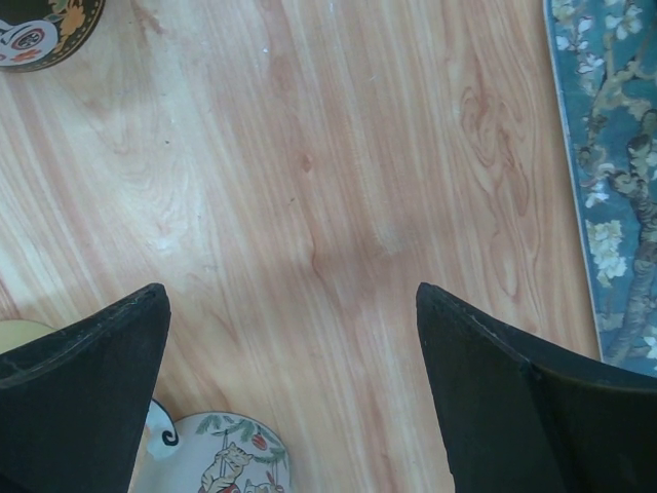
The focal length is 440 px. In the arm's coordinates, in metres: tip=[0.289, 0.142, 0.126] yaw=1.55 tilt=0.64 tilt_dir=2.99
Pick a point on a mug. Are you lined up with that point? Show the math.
Mug: pixel (215, 452)
Going straight down, the gripper lands at: (266, 229)
Error right in the image: about -0.034 m
Error up in the image: about -0.122 m
Image right, in the arm's axes = (cos(yaw), sin(yaw)) = (cos(1.55), sin(1.55)) = (0.021, 1.000)
Image up, in the arm's axes = (-sin(yaw), cos(yaw)) = (-1.000, 0.021)
Move = error right * image right + error up * image up = -0.034 * (0.021, 1.000) + (-0.122) * (-1.000, 0.021) = (0.121, -0.037) m
Target = tip + move = (0.289, 0.142) + (0.121, -0.037) = (0.410, 0.105) m
Distance to move = sqrt(0.121^2 + (-0.037)^2) = 0.127 m
Lined up (within 0.02 m)? 0.127 >= 0.02, so no
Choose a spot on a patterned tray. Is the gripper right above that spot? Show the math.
Patterned tray: pixel (647, 166)
Going straight down, the gripper lands at: (266, 229)
Error right in the image: about 0.219 m
Error up in the image: about 0.034 m
Image right, in the arm's axes = (cos(yaw), sin(yaw)) = (cos(1.55), sin(1.55)) = (0.021, 1.000)
Image up, in the arm's axes = (-sin(yaw), cos(yaw)) = (-1.000, 0.021)
Move = error right * image right + error up * image up = 0.219 * (0.021, 1.000) + 0.034 * (-1.000, 0.021) = (-0.029, 0.220) m
Target = tip + move = (0.289, 0.142) + (-0.029, 0.220) = (0.260, 0.362) m
Distance to move = sqrt((-0.029)^2 + 0.220^2) = 0.222 m
Lined up (within 0.02 m)? 0.222 >= 0.02, so no
